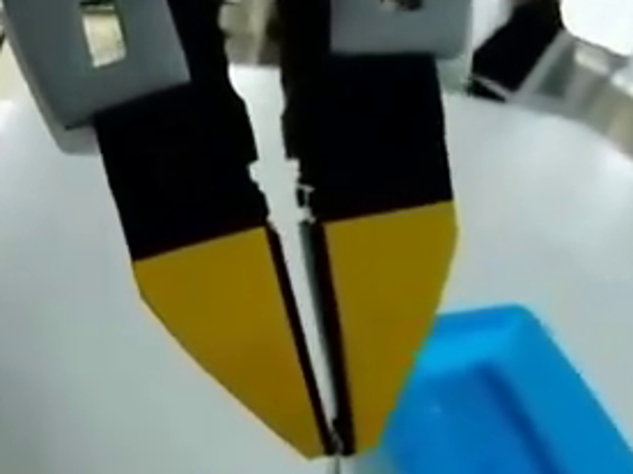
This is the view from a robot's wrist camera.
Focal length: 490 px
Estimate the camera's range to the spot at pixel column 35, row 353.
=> 26.1 cm from the camera.
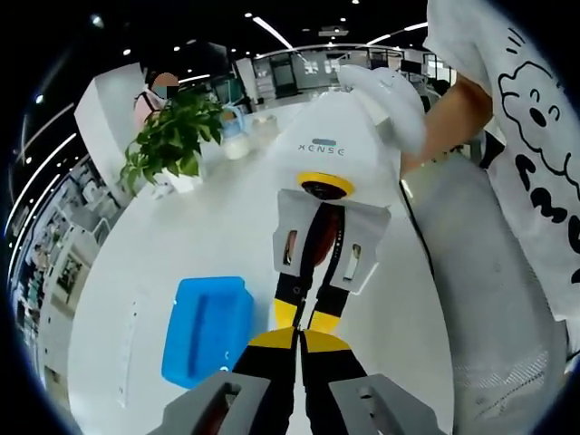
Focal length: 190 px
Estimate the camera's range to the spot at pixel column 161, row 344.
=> 24.8 cm from the camera.
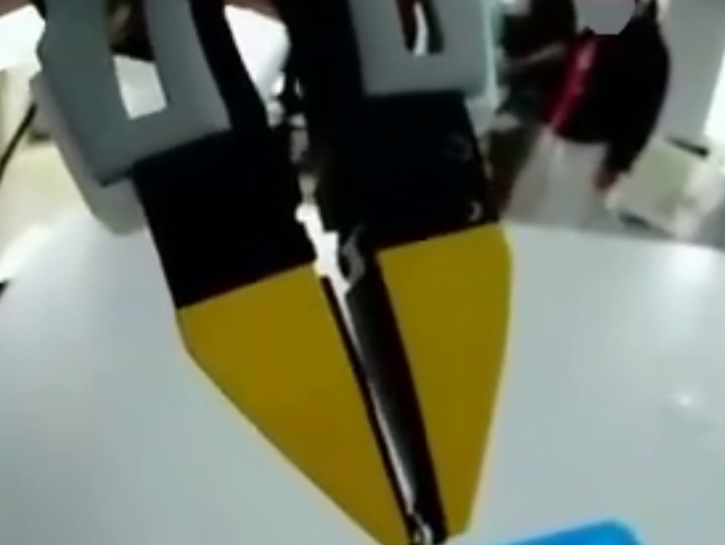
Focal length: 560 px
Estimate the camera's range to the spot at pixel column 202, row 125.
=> 8.6 cm from the camera.
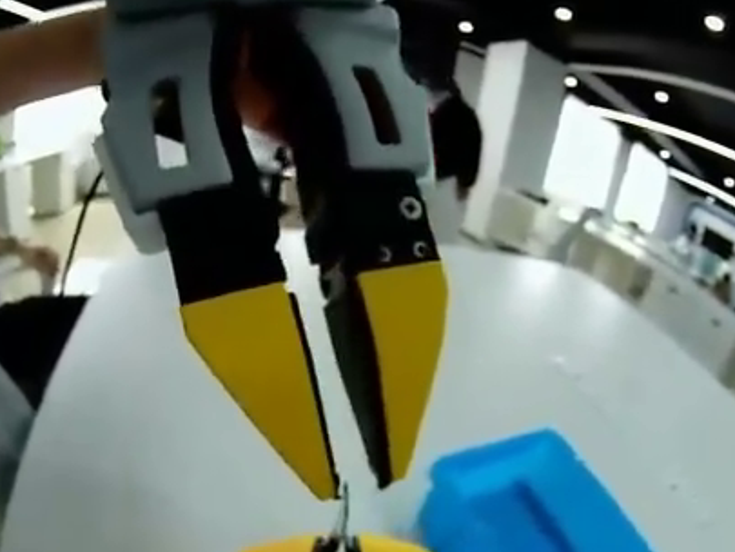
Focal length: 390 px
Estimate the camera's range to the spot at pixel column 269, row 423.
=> 7.6 cm from the camera.
